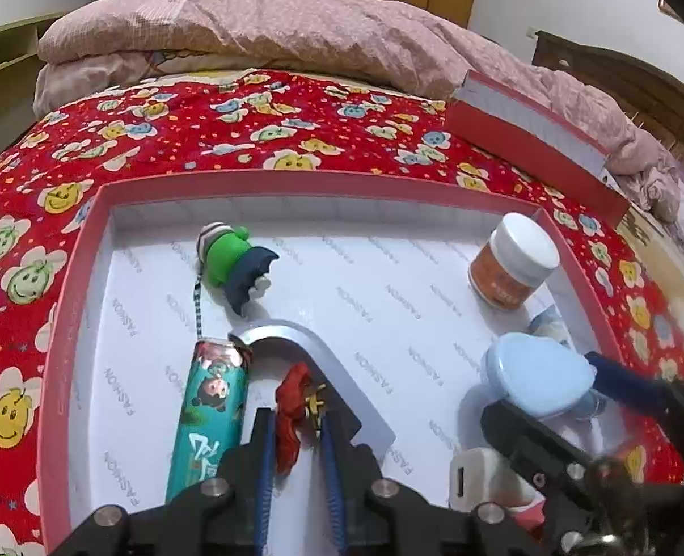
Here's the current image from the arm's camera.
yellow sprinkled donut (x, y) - Not found
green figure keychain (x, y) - (229, 262)
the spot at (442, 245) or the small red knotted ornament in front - The small red knotted ornament
